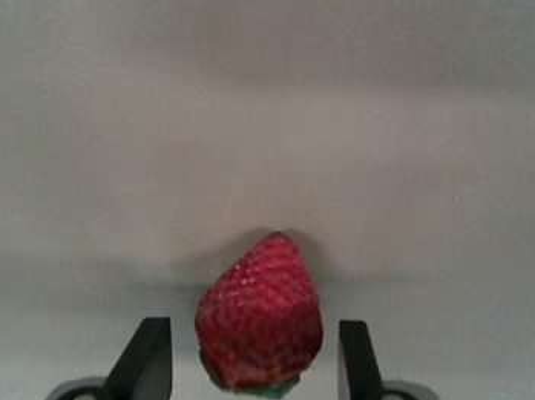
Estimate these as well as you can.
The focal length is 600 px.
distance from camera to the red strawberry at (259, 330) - 14 cm
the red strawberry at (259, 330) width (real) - 3 cm
